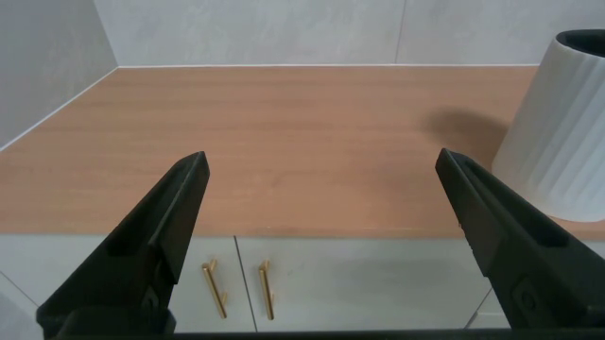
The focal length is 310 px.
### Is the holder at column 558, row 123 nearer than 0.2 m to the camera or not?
No

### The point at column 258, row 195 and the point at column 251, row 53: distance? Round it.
53 cm

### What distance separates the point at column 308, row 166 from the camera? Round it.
50 cm

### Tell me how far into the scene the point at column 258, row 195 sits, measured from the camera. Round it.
45 cm

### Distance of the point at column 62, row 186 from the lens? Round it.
48 cm

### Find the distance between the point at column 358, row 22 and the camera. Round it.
78 cm

